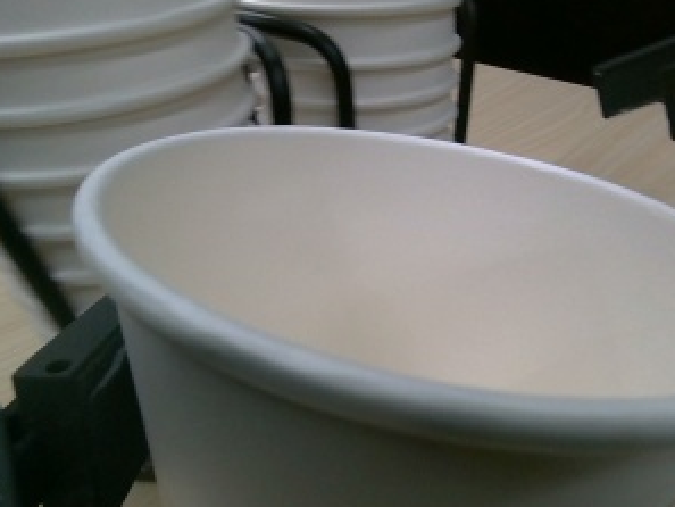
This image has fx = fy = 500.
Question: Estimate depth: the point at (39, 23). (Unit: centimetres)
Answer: 9.7 centimetres

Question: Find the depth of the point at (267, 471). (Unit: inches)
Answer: 1.9 inches

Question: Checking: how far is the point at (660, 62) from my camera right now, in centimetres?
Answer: 20.1 centimetres

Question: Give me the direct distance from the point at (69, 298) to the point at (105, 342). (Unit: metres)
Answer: 0.068 metres

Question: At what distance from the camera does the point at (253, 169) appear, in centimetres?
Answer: 9.1 centimetres

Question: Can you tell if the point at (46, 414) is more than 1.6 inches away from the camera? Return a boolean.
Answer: true

